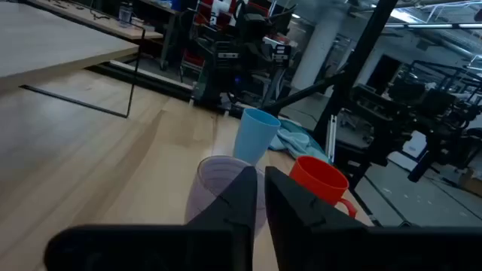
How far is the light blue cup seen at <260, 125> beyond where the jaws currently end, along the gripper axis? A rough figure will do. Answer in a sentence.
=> The remaining forward travel before the fingers are even with the light blue cup seen at <260, 125> is 34 centimeters.
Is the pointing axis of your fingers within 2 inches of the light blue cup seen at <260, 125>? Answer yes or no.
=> no
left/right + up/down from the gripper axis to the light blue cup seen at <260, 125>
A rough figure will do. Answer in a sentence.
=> To center the light blue cup seen at <260, 125> on the tool axis, the gripper moves 2 centimeters to the right and 8 centimeters down.
